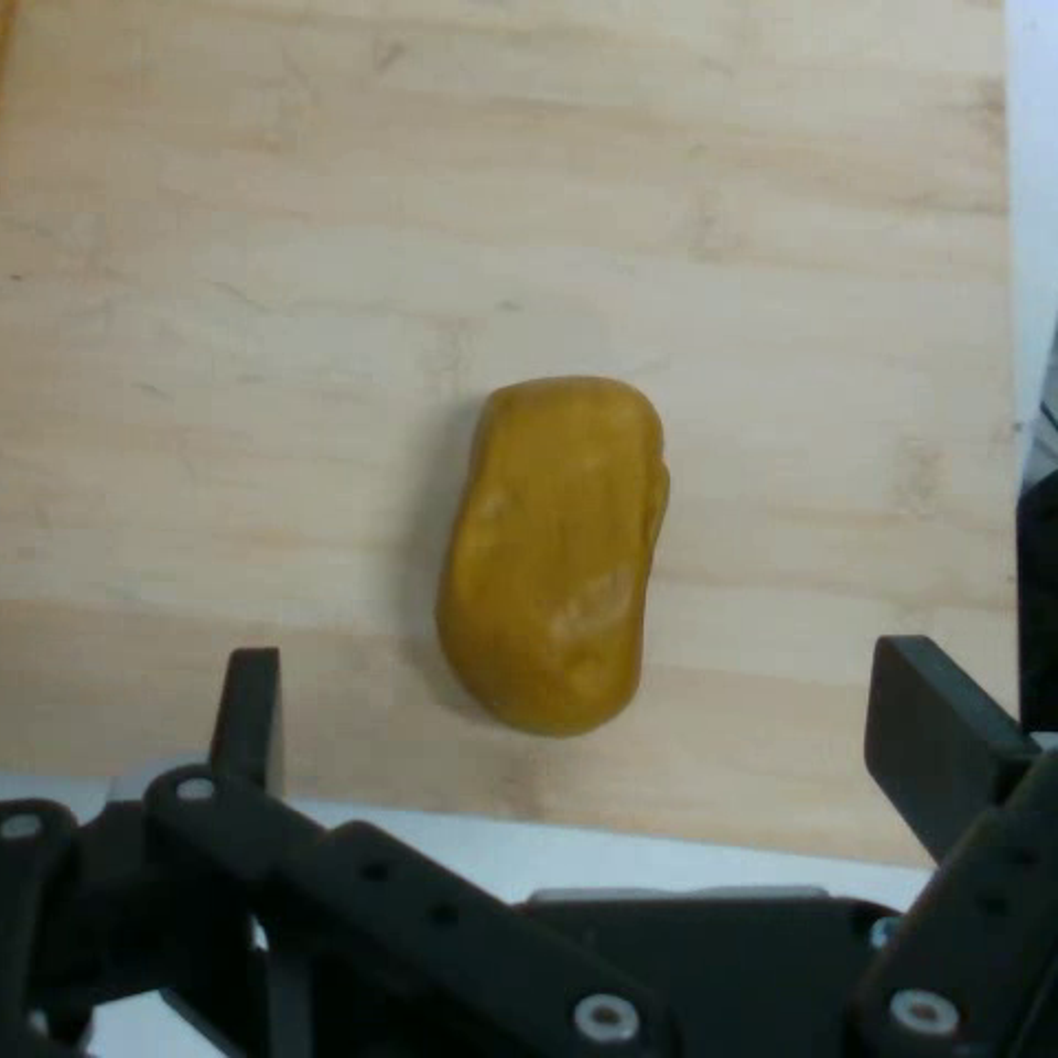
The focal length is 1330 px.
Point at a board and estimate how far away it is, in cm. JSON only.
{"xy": [309, 333], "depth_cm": 39.1}
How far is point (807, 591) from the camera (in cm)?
37.3
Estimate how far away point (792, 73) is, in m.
0.418
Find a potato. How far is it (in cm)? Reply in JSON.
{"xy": [556, 552], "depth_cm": 32.8}
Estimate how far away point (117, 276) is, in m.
0.395
